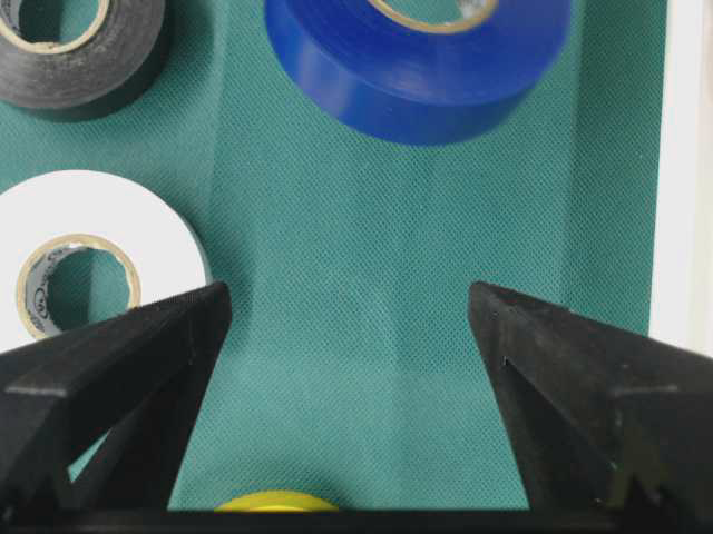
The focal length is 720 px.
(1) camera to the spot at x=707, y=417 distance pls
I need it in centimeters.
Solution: 8.1 centimeters.
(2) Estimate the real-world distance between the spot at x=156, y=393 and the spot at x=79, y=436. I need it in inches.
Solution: 1.6 inches.
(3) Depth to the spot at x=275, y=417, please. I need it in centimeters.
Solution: 23.8 centimeters.
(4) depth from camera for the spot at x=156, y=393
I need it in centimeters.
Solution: 13.0 centimeters.
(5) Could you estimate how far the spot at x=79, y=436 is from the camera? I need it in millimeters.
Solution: 90 millimeters.
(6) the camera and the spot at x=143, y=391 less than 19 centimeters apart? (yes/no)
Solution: Yes.
